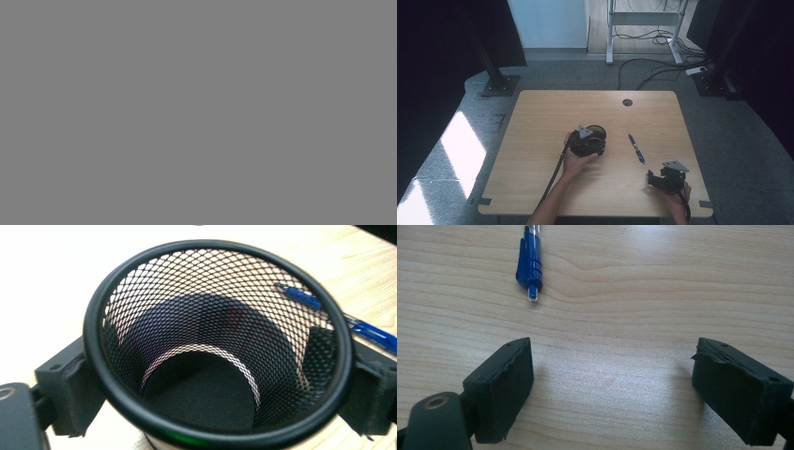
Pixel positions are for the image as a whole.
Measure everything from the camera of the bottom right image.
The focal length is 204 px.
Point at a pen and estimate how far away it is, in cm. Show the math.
Location: (529, 260)
Opposite edges: (518, 263), (541, 263)
Apparent span = 541 - 518 = 23 px
Physical span ≈ 1.6 cm
Distance = focal length × physical span / apparent span = 204 × 1.6 / 23 = 14.2 cm
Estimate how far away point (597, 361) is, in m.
0.11
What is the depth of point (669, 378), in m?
0.11
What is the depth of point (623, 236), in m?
0.15
